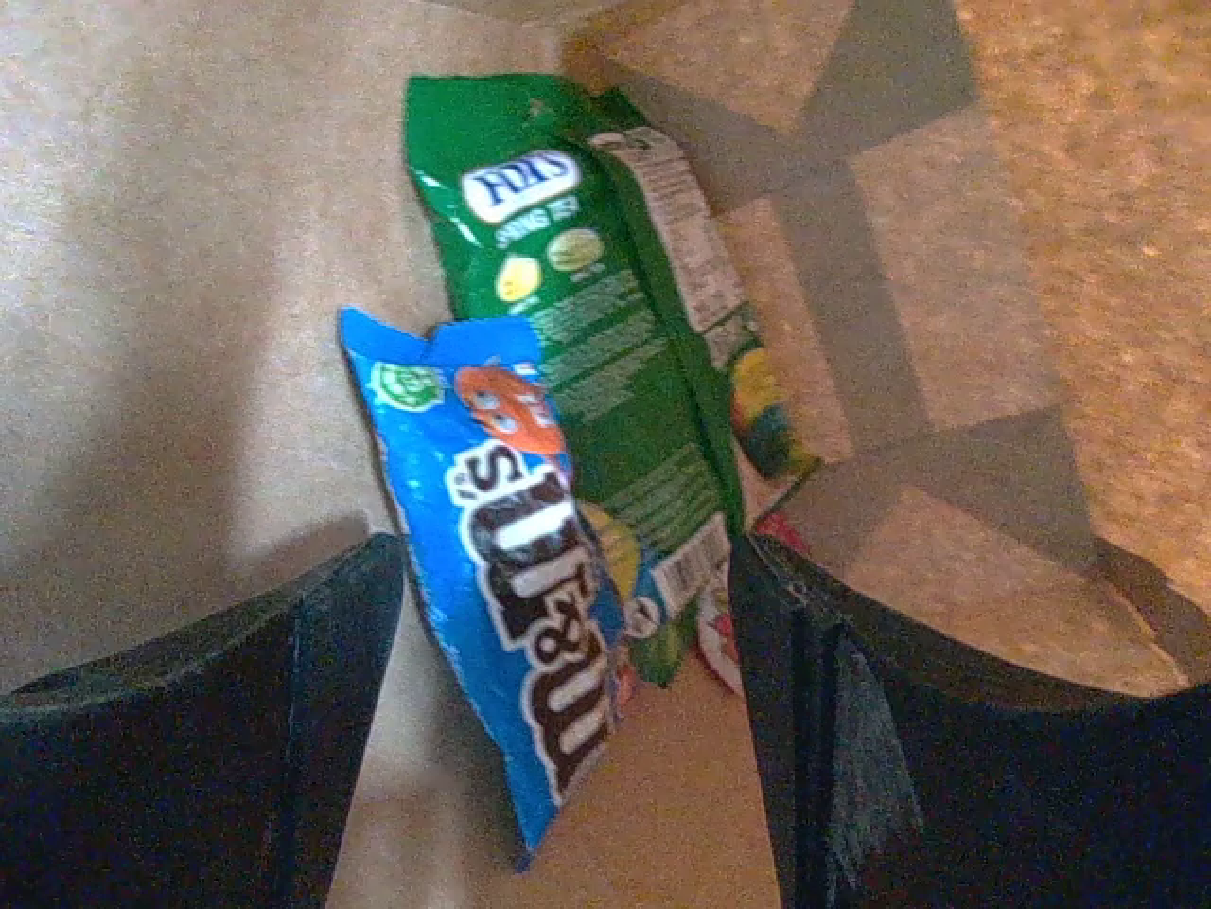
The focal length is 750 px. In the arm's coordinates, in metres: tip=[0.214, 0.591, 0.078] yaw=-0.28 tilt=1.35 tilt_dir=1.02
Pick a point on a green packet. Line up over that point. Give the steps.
Green packet: pixel (596, 322)
Where the gripper would land: (489, 561)
Offset right in the image ≈ 0.038 m
Offset up in the image ≈ 0.075 m
Image right, in the arm's axes = (cos(yaw), sin(yaw)) = (cos(-0.28), sin(-0.28)) = (0.961, -0.276)
Image up, in the arm's axes = (-sin(yaw), cos(yaw)) = (0.276, 0.961)
Move = offset right × image right + offset up × image up = 0.038 × (0.961, -0.276) + 0.075 × (0.276, 0.961) = (0.057, 0.062) m
New position = tip + move = (0.214, 0.591) + (0.057, 0.062) = (0.271, 0.653) m
Length of the move = √(0.057² + 0.062²) = 0.084 m
Lined up before moving (within 0.02 m)? 0.084 ≥ 0.02, so no
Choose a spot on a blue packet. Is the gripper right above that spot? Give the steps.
Blue packet: pixel (511, 550)
Where the gripper would land: (489, 561)
Offset right in the image ≈ 0.005 m
Offset up in the image ≈ 0.004 m
Image right, in the arm's axes = (cos(yaw), sin(yaw)) = (cos(-0.28), sin(-0.28)) = (0.961, -0.276)
Image up, in the arm's axes = (-sin(yaw), cos(yaw)) = (0.276, 0.961)
Move = offset right × image right + offset up × image up = 0.005 × (0.961, -0.276) + 0.004 × (0.276, 0.961) = (0.006, 0.002) m
New position = tip + move = (0.214, 0.591) + (0.006, 0.002) = (0.220, 0.593) m
Length of the move = √(0.006² + 0.002²) = 0.006 m
Lined up (within 0.02 m)? 0.006 < 0.02, so yes
